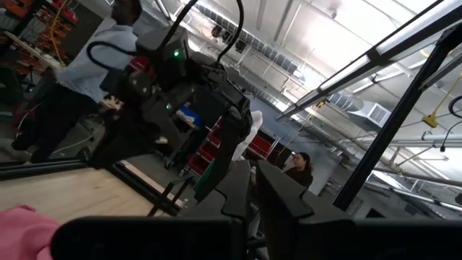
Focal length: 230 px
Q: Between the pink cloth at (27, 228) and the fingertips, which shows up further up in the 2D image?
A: the fingertips
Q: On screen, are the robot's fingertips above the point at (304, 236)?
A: yes
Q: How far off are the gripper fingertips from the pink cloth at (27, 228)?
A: 415 mm
